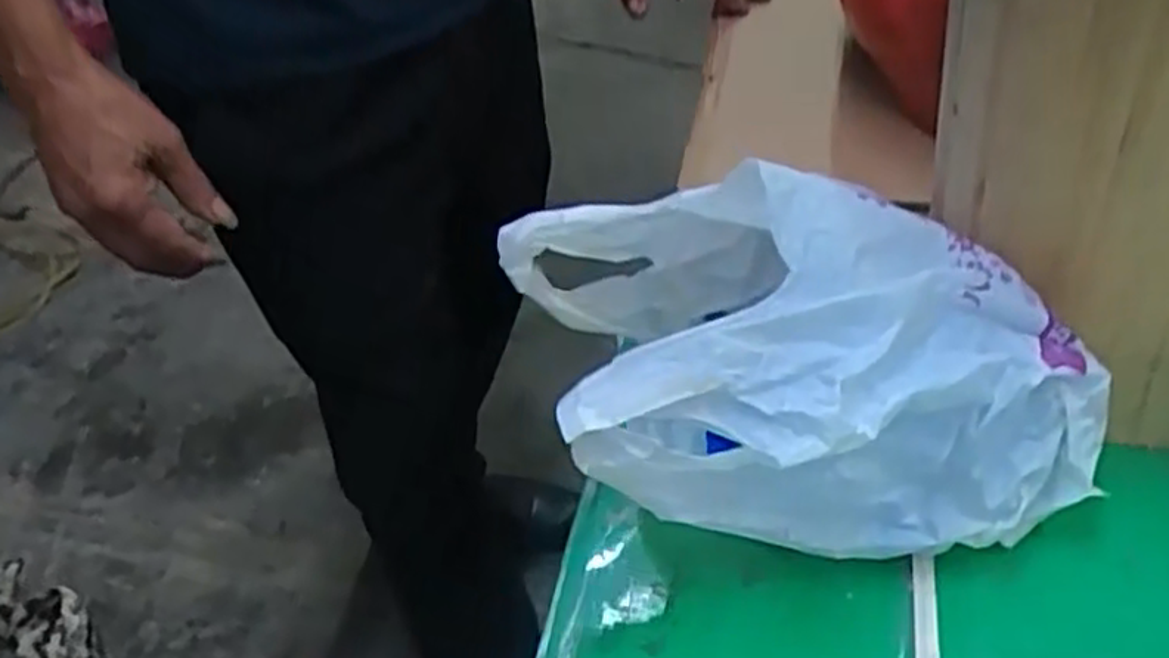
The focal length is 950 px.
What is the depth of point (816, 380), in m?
0.35
